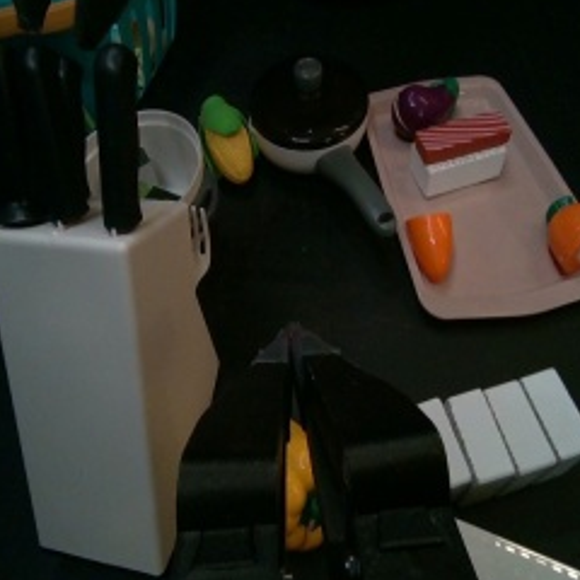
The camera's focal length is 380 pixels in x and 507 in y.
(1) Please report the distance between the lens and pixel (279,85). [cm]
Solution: 39.3 cm.
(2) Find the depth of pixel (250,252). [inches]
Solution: 13.7 in.
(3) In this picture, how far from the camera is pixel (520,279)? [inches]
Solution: 12.3 in.
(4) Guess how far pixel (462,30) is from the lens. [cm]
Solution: 49.3 cm.
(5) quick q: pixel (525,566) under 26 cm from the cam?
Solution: Yes.
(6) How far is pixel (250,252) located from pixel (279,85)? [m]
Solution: 0.144 m.
